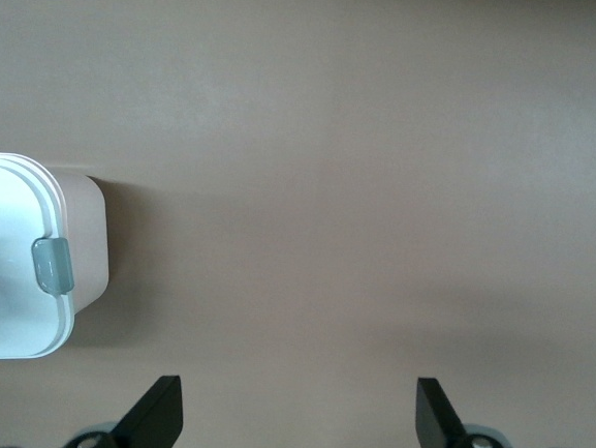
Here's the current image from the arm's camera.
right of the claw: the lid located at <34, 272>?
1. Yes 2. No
2
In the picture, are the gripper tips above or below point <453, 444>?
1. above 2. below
1
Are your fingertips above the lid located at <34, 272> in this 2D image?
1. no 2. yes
1
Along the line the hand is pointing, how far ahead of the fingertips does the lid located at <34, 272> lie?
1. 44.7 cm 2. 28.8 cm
2
